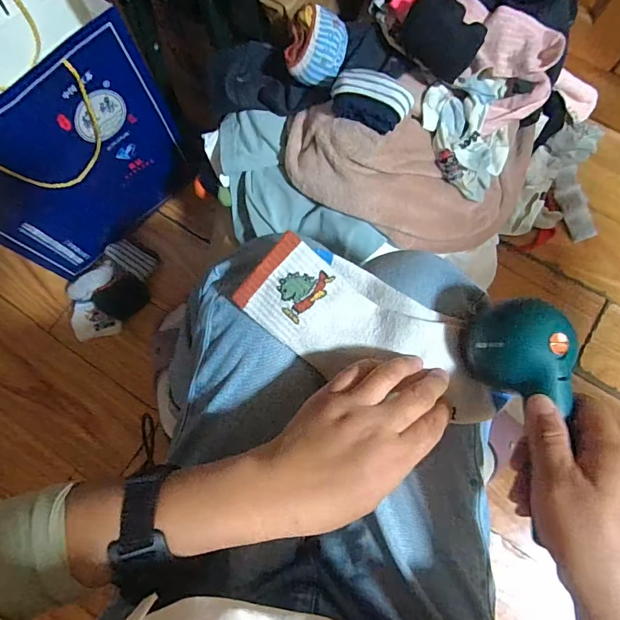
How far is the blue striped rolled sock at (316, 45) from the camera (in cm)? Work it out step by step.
Endpoints: (316, 4), (316, 85)
Actual size ~ 9.6 cm
Apparent size = 85 - 4 = 81 px
Focal length ~ 430 px
Distance = focal length * actual size / apparent size = 430 * 9.6 / 81 = 51.0 cm
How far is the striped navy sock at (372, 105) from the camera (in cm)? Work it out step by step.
Endpoints: (333, 83), (409, 113)
Actual size ~ 9.3 cm
Apparent size = sqrt((409 - 333)**2 + (113 - 83)**2) = 82 px
Distance = focal length * actual size / apparent size = 430 * 9.3 / 82 = 48.8 cm
